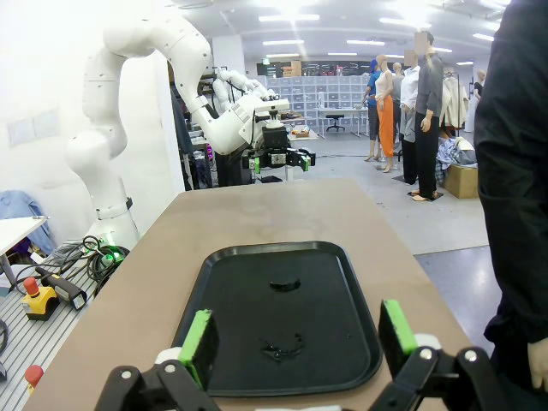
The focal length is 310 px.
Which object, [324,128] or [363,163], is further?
[324,128]

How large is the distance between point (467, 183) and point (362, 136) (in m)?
3.328

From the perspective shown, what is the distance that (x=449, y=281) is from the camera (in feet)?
5.991

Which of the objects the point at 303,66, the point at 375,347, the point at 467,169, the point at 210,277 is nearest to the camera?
the point at 375,347

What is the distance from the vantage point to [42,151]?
174.8cm

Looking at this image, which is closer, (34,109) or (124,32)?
(124,32)

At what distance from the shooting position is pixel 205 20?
13.081 ft

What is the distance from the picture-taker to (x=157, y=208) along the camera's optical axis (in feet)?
6.167

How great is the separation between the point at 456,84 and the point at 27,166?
5.107m

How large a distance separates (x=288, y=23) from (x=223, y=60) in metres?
1.586

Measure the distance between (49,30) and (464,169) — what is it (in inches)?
160.97

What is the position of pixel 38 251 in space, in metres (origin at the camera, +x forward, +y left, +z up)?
(1.799, 1.761, -0.271)

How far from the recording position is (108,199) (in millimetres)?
782

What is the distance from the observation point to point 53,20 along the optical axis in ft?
4.446

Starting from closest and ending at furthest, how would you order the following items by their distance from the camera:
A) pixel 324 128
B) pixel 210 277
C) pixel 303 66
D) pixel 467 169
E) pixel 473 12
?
pixel 210 277
pixel 467 169
pixel 473 12
pixel 303 66
pixel 324 128

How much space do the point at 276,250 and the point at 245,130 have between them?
291 millimetres

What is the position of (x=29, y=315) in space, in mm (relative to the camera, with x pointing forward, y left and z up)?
(562, 616, -253)

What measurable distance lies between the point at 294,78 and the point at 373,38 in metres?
1.869

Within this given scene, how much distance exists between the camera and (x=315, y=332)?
15.34 inches

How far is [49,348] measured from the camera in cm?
48.6

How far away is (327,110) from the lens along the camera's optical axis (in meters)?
5.850

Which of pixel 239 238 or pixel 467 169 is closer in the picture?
pixel 239 238

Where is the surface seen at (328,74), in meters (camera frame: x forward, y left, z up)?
(5.565, -1.068, 2.775)
